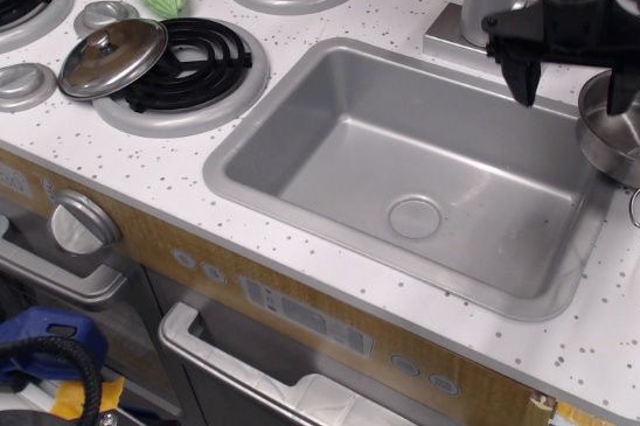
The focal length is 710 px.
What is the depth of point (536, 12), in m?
0.406
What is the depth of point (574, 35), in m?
0.382
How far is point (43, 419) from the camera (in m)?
0.258
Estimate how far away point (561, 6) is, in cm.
35.3
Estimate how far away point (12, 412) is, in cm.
26.0
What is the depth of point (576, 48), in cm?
38.7
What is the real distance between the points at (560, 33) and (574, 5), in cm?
3.6
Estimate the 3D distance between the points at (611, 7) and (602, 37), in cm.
2.2
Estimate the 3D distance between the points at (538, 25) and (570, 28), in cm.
2.6
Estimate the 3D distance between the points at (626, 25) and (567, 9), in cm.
4.3
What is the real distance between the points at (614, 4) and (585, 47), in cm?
3.3
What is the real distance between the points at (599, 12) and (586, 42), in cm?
2.5
